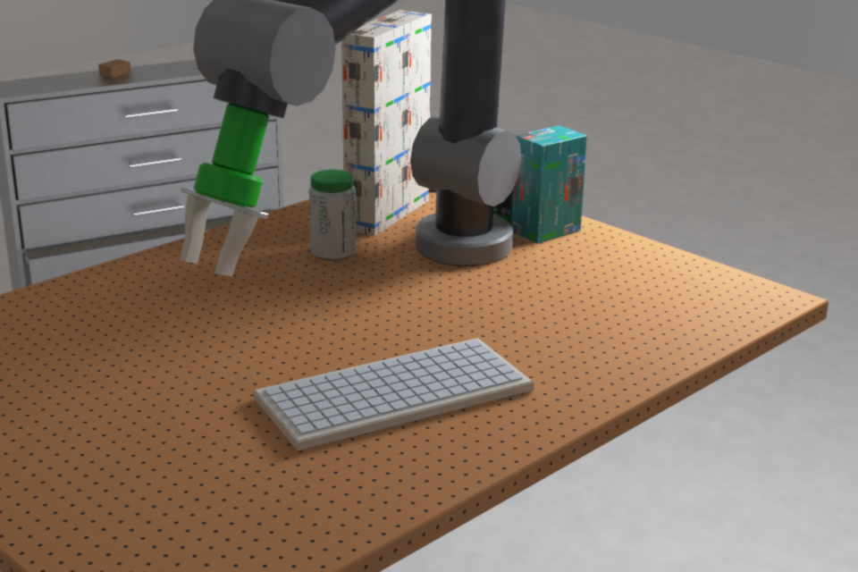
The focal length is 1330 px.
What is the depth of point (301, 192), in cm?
489.5
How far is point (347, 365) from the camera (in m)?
1.621
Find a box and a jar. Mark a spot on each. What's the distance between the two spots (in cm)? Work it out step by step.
Box: pixel (385, 114), depth ≈ 195.6 cm
Jar: pixel (332, 214), depth ≈ 188.1 cm
Gap across the image ≈ 16.8 cm
Depth gap = 195.6 − 188.1 = 7.5 cm
Distance = √(gap across the image² + depth gap²) = √(16.8² + 7.5²) = 18.4 cm
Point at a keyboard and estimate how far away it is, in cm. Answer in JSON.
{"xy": [390, 392], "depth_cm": 152.7}
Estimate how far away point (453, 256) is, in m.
1.896
